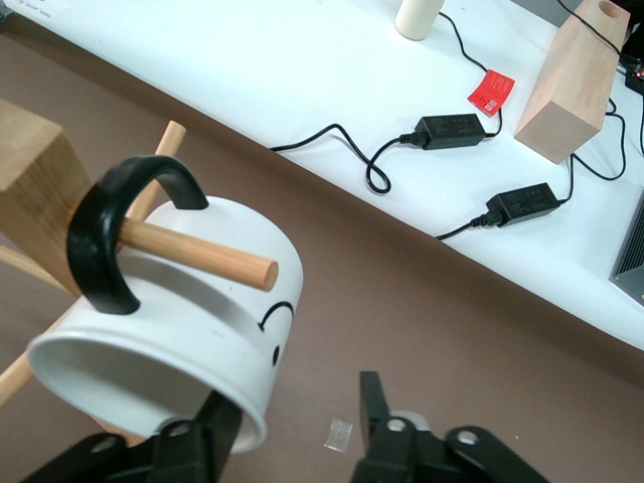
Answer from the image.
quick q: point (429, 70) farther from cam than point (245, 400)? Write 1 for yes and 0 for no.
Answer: 1
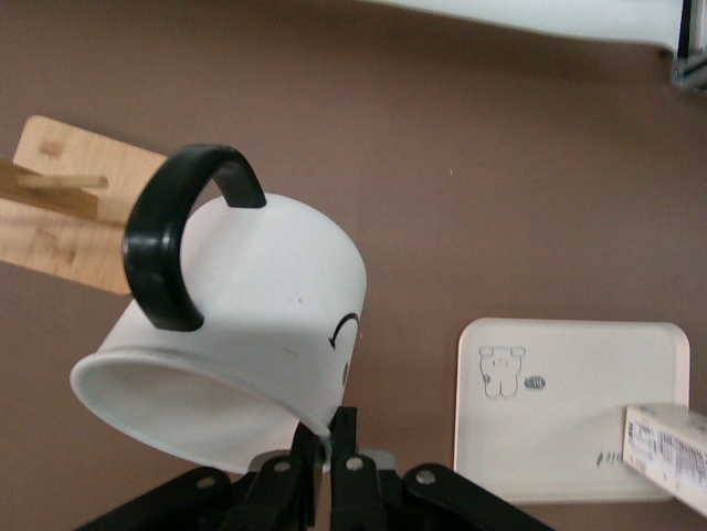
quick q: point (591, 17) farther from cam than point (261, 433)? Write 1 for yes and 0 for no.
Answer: 1
